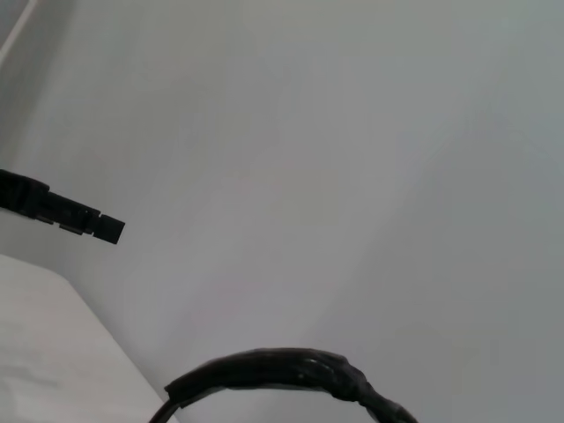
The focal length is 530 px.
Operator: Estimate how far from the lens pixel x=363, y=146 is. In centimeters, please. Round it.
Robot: ~54 cm
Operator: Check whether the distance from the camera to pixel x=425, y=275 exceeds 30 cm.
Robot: yes
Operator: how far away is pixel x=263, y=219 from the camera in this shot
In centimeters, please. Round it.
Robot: ~59 cm
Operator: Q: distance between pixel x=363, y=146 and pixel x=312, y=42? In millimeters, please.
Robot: ~169 mm
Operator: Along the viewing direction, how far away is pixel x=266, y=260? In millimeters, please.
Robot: ~568 mm
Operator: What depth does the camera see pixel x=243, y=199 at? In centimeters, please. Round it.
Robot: ~62 cm
